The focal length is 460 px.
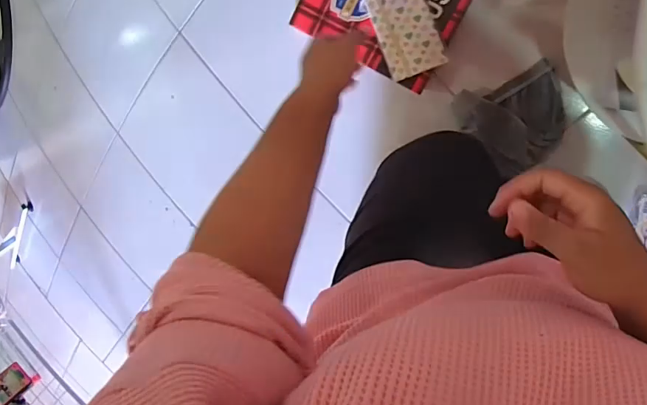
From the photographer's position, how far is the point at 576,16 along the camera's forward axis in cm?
47.3

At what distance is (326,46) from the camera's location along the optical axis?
502mm

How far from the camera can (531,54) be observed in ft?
2.008

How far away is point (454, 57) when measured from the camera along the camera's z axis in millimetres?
657

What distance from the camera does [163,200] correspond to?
0.981 meters

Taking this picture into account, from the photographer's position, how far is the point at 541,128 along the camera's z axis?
0.659 m

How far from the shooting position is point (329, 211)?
839 mm

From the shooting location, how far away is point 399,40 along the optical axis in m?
0.632

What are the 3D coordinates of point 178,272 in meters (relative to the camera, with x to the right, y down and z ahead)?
(-0.124, 0.060, 0.365)

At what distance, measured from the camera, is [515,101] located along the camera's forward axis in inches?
25.70

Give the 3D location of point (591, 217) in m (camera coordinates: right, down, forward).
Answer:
(0.182, 0.015, 0.274)
